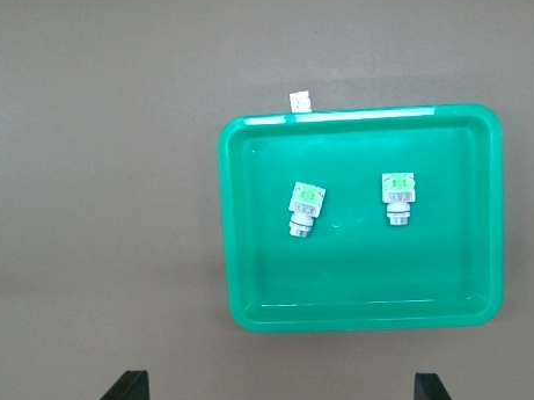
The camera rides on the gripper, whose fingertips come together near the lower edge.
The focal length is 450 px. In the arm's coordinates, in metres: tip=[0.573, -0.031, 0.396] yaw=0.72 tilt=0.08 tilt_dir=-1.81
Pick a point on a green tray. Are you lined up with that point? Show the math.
Green tray: at (360, 271)
Going straight down, the gripper lands at: (324, 220)
Offset right in the picture ≈ 0.045 m
Offset up in the picture ≈ -0.066 m
Picture right, in the arm's axes = (cos(yaw), sin(yaw)) = (cos(0.72), sin(0.72)) = (0.752, 0.659)
Picture up, in the arm's axes = (-sin(yaw), cos(yaw)) = (-0.659, 0.752)
Move = offset right × picture right + offset up × picture up = 0.045 × (0.752, 0.659) + (-0.066) × (-0.659, 0.752) = (0.077, -0.020) m
New position = tip + move = (0.573, -0.031) + (0.077, -0.020) = (0.650, -0.051) m
Length of the move = √(0.077² + (-0.020)²) = 0.080 m
Lined up (within 0.02 m)? 0.080 ≥ 0.02, so no
